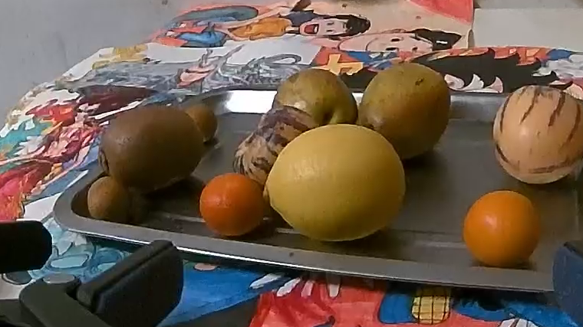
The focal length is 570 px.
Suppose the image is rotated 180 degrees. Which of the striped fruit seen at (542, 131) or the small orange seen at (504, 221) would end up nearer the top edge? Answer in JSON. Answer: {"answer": "the small orange"}
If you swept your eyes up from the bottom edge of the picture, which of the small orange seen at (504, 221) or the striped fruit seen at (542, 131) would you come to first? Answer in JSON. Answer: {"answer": "the small orange"}
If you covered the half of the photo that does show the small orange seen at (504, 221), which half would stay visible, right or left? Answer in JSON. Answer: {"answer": "left"}
